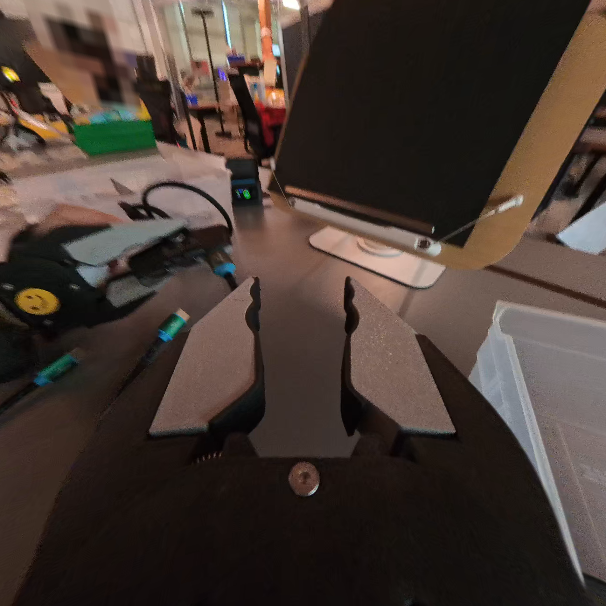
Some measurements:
- the desk at (295, 328) camera depth: 313 millimeters
- the surface at (559, 510) camera depth: 104 millimeters
- the surface at (449, 77) camera depth: 274 millimeters
- the surface at (433, 87) camera depth: 281 millimeters
- the surface at (482, 237) camera depth: 264 millimeters
- the surface at (84, 142) camera depth: 978 millimeters
- the desk at (295, 328) ↔ the surface at (299, 306) distance: 40 millimeters
